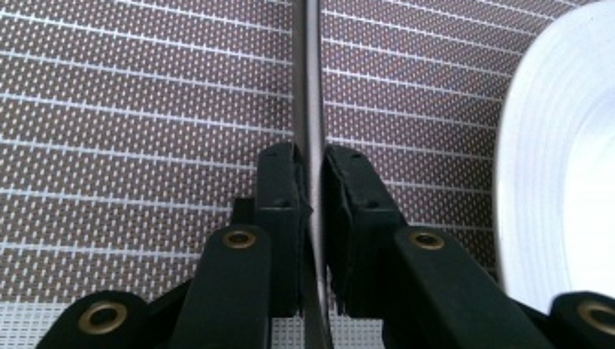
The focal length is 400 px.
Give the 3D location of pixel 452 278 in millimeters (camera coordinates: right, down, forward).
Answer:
(22, 16, 64)

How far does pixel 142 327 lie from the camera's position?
2.21 inches

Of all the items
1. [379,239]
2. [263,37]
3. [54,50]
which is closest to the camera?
[379,239]

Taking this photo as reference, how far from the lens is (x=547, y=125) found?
11.4 centimetres

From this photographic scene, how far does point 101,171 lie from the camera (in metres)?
0.099

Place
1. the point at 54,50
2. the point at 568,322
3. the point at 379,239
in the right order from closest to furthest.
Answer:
the point at 568,322 < the point at 379,239 < the point at 54,50

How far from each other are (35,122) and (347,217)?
0.272 ft

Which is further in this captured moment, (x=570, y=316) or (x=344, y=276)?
(x=344, y=276)

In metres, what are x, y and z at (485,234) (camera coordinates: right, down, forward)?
(0.057, 0.019, 0.132)

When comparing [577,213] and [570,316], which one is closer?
[570,316]

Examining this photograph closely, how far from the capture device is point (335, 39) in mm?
141

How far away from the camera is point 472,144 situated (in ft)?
0.475

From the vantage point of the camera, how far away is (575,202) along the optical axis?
0.136 m

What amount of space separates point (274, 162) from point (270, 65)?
49 mm

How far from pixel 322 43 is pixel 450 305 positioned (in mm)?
103

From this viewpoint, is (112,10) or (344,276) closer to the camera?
(344,276)

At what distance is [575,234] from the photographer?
13.3 centimetres

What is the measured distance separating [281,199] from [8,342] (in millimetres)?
66

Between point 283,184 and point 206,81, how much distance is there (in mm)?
53

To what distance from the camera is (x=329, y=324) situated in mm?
87

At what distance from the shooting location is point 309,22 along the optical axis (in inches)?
3.83

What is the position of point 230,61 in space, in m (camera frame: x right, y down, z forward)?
(-0.024, -0.036, 0.123)

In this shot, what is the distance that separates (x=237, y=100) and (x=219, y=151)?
0.018 metres
